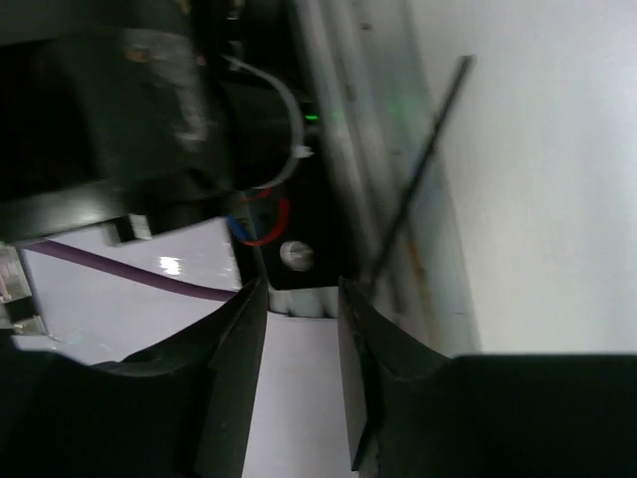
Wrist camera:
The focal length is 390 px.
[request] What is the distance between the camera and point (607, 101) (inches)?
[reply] 6.1 in.
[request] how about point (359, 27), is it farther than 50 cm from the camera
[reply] No.
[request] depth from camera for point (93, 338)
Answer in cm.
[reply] Roughly 44.9 cm from the viewpoint.
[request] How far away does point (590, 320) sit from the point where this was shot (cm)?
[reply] About 17.8 cm from the camera.
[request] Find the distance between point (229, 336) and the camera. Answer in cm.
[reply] Approximately 8.9 cm.
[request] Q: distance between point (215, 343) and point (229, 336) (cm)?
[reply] It's about 0.5 cm.
